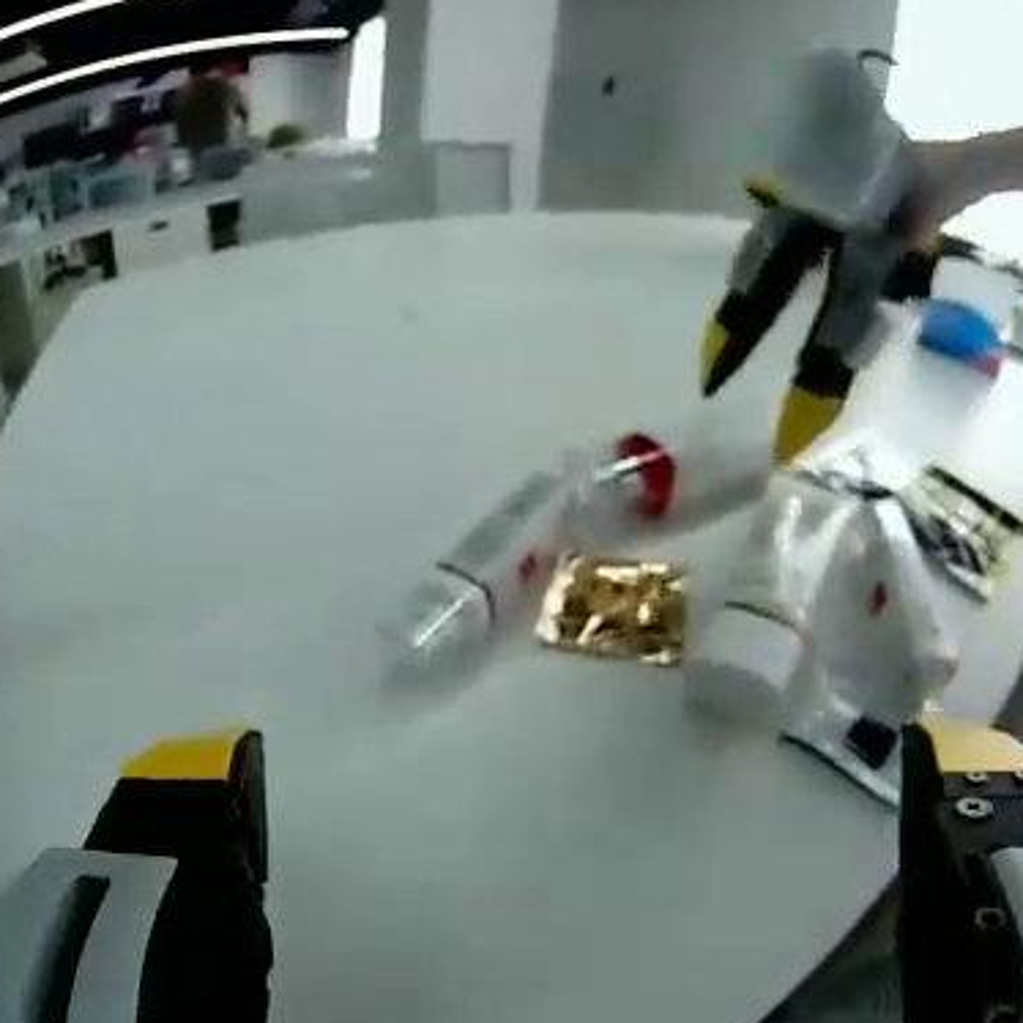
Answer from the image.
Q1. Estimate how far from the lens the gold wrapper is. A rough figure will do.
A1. 10 in.

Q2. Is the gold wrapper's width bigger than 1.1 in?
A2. Yes.

